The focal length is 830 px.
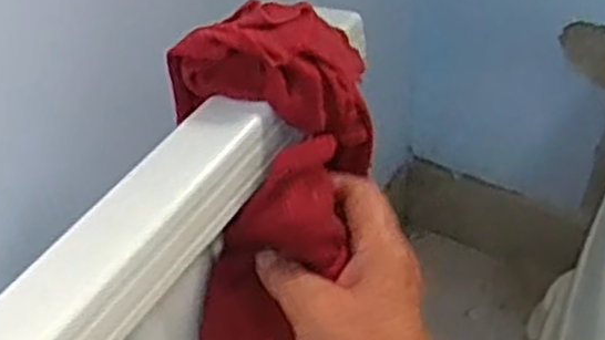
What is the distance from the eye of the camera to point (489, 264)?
3.577 feet

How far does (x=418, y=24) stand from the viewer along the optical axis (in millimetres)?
1021

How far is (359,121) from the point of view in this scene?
0.451 m

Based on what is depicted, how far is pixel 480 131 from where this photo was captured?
3.414 ft

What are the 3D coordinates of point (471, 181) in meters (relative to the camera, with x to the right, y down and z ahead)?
(0.217, 0.014, 1.077)

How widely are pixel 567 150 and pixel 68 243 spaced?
0.738 metres

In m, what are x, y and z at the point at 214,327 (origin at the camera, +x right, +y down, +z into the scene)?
(-0.047, 0.085, 0.446)

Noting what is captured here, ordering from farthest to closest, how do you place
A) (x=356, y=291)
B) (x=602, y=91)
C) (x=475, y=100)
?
(x=475, y=100) > (x=602, y=91) > (x=356, y=291)

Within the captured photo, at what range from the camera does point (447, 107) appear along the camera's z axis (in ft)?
3.452

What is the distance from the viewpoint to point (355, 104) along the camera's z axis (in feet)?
1.459

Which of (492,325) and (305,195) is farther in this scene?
(492,325)

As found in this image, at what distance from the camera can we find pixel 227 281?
43.7 centimetres

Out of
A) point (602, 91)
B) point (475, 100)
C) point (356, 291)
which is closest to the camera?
point (356, 291)

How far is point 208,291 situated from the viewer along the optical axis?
0.444 meters

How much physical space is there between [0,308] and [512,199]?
81.0 cm

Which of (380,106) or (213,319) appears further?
(380,106)

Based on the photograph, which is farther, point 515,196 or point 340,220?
point 515,196

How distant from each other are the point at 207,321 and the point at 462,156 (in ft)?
2.233

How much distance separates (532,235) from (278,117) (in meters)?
0.690

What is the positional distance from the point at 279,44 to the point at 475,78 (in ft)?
2.078

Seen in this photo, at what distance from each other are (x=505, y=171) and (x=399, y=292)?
66.7 centimetres

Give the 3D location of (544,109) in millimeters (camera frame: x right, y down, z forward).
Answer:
(279, -70, 972)

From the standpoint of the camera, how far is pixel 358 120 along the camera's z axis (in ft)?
1.473
